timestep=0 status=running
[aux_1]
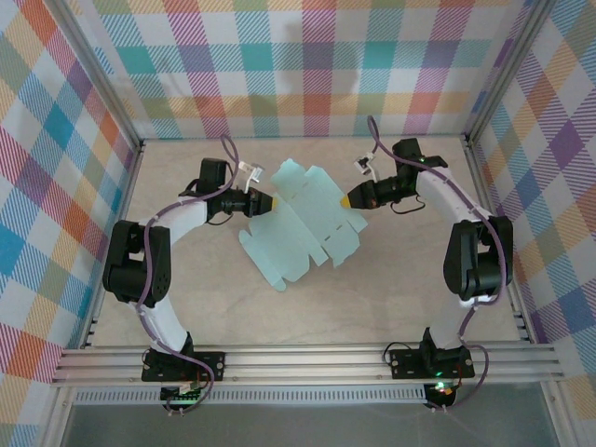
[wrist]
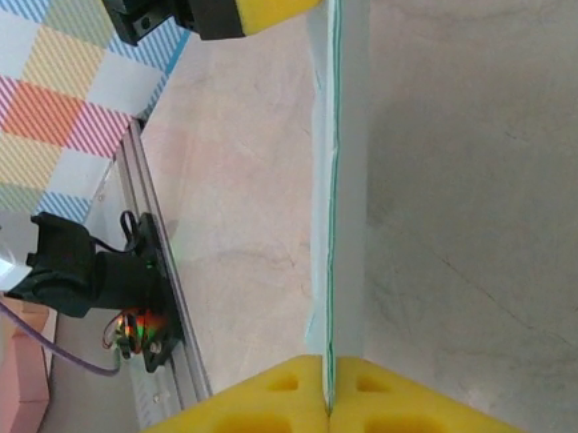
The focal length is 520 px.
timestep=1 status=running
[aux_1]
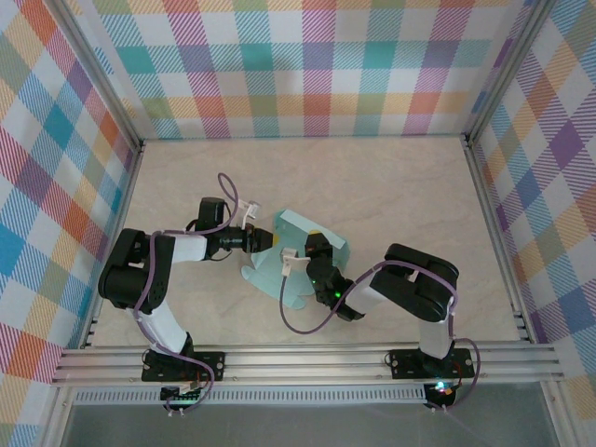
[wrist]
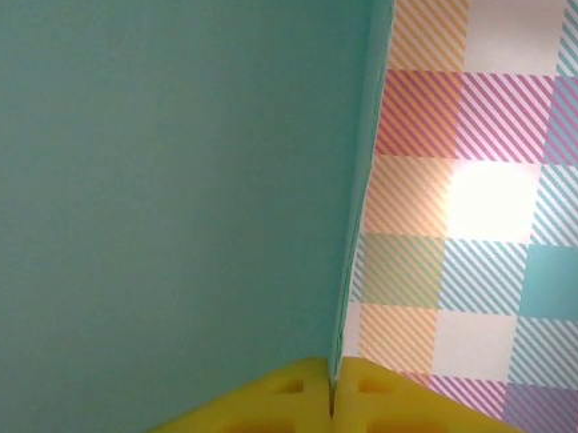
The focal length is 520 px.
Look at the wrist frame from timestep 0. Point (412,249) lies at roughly 32.3 centimetres from the camera.
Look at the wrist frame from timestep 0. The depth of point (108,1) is 24.5 centimetres.
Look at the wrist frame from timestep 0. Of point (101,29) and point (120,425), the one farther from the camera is point (101,29).
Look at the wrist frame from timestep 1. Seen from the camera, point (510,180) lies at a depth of 52.4 centimetres.
